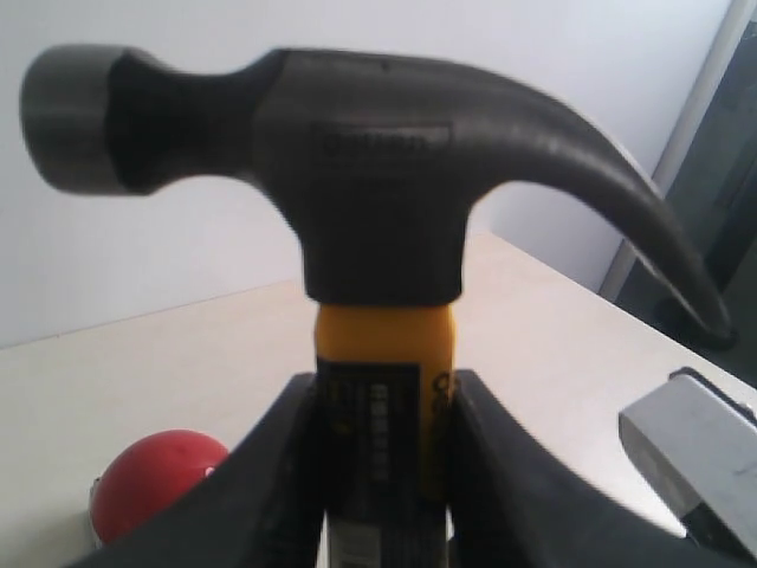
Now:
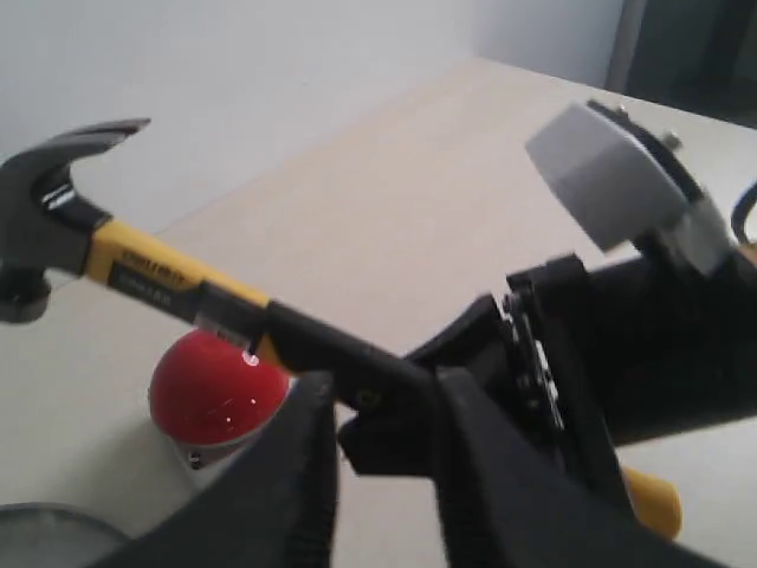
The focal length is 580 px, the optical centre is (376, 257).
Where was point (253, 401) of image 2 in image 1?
hidden
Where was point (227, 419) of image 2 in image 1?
hidden
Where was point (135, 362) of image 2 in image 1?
[83, 443]
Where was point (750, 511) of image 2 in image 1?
out of view
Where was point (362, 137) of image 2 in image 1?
hidden
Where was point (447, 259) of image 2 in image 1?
hidden
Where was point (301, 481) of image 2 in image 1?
on the gripper
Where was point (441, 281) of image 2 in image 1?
hidden
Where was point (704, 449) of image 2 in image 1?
out of view
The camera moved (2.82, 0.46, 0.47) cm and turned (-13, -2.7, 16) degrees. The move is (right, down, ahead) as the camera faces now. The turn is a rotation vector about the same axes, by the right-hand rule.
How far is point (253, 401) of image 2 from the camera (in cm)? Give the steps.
Same point in image 1: hidden, so can't triangulate
Estimated depth ≈ 36.6 cm
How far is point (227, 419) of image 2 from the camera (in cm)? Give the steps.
Same point in image 1: hidden, so can't triangulate
Estimated depth ≈ 36.0 cm
